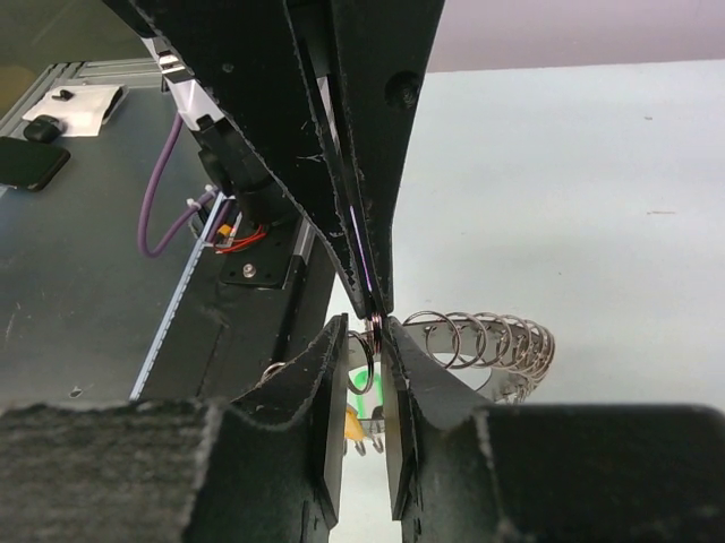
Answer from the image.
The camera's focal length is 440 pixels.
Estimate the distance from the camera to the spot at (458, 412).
About 2.8 in from the camera.

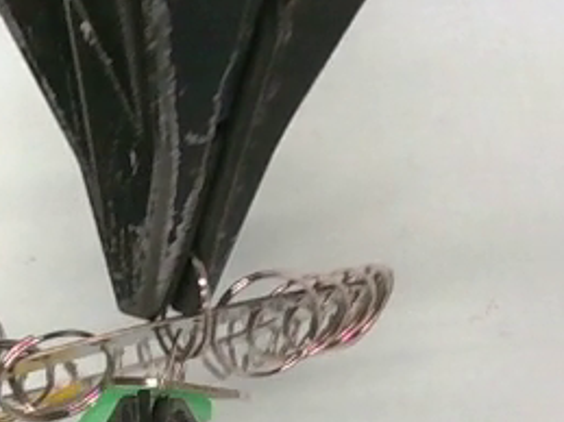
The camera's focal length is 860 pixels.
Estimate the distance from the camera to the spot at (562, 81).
About 17.2 in from the camera.

